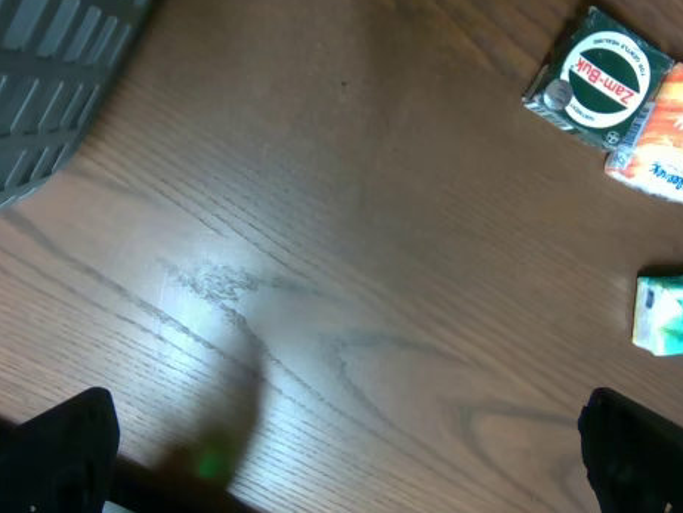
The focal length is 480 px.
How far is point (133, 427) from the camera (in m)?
0.357
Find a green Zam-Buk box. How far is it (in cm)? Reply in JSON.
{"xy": [599, 77], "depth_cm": 28.8}
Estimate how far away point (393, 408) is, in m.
0.359
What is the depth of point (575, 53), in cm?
28.3
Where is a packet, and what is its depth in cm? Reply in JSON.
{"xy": [661, 160], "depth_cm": 29.5}
